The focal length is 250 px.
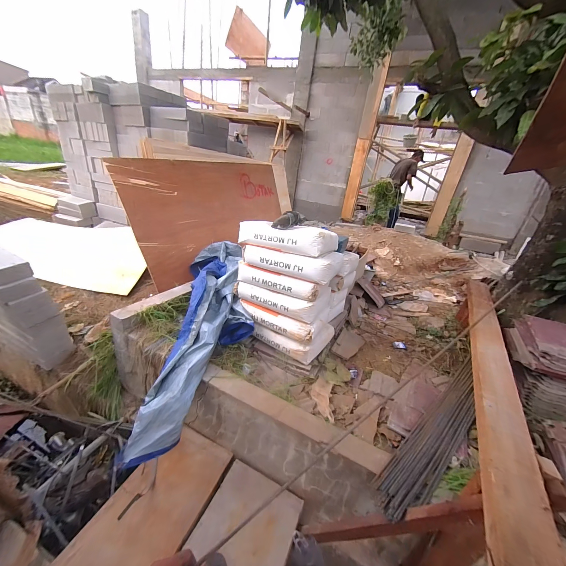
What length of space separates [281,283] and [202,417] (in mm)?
850

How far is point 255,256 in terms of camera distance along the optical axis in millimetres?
1410

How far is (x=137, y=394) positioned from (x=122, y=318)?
1.746ft

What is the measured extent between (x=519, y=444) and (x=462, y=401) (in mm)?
666

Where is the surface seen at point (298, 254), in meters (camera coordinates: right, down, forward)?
(0.078, -0.148, 1.292)

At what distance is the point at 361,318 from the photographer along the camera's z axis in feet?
6.856

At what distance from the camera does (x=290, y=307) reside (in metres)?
1.386

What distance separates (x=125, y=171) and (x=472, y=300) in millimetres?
2588

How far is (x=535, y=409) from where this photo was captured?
121.2 cm

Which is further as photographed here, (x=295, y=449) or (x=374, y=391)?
(x=374, y=391)

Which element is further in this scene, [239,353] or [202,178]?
[202,178]

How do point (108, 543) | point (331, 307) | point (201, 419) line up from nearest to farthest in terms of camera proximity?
point (108, 543), point (201, 419), point (331, 307)

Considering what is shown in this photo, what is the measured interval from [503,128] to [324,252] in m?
1.067

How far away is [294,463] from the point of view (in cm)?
113.3

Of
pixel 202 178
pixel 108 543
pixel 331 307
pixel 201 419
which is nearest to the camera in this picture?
pixel 108 543

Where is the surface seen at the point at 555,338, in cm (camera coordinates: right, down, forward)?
(128.2, 26.3, 116.5)

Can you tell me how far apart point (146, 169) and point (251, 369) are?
1.733m

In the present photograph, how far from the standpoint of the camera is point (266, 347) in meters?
1.565

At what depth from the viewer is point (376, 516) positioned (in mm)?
1029

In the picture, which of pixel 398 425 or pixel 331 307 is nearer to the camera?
pixel 398 425

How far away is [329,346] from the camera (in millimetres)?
1642

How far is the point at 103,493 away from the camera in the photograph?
1.550 meters

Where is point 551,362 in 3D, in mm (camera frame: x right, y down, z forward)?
(1201, 354, 1106)
